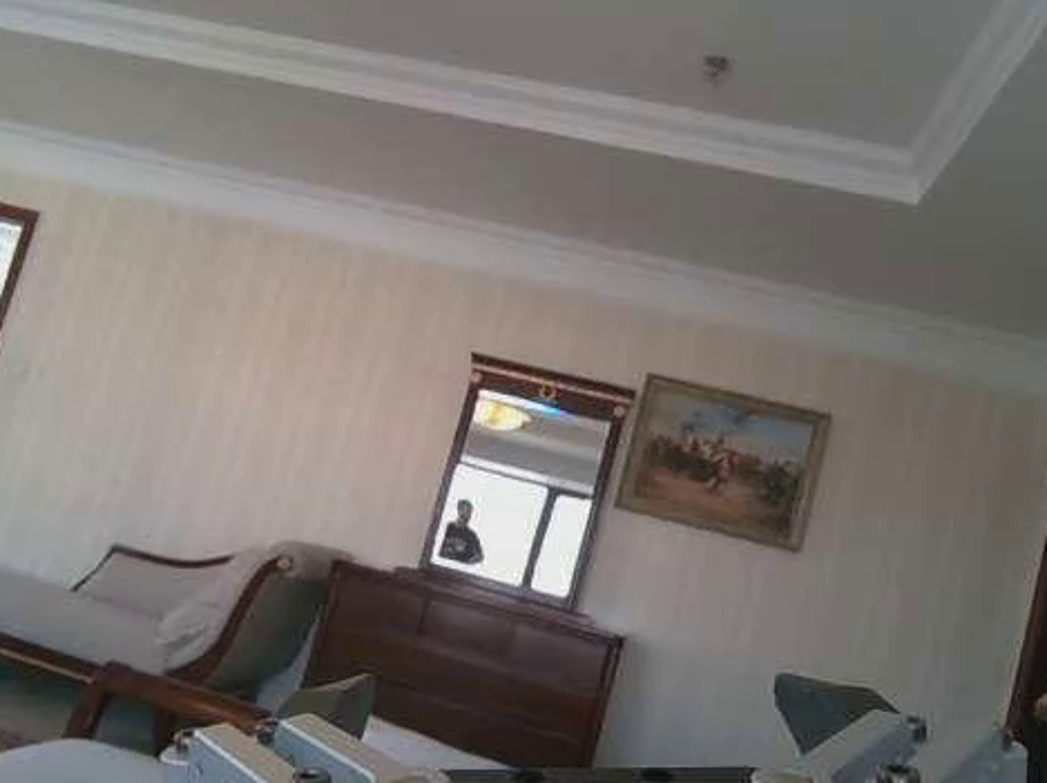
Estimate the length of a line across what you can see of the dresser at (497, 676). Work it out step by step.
Physical size ≈ 114.6 cm
Opposite edges: (319, 626), (607, 707)
Size in the image = √((607 - 319)² + (707 - 626)²) = 299 px
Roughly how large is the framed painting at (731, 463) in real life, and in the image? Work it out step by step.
Physical size ≈ 79.3 cm
Opposite edges: (632, 441), (815, 483)
Size in the image = √((815 - 632)² + (483 - 441)²) = 188 px
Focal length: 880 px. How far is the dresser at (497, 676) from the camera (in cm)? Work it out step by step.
Depth = focal length · physical size / size in the image = 880 · 114.6 / 299 = 337.3 cm
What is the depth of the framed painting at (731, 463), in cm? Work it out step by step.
Depth = focal length · physical size / size in the image = 880 · 79.3 / 188 = 371.2 cm
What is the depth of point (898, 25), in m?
2.260
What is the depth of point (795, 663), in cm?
357.9
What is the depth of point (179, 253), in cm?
419.5
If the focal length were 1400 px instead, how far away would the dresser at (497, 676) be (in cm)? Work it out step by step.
Depth = focal length · physical size / size in the image = 1400 · 114.6 / 299 = 536.6 cm
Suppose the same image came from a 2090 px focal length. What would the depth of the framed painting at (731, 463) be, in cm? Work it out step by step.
Depth = focal length · physical size / size in the image = 2090 · 79.3 / 188 = 881.6 cm
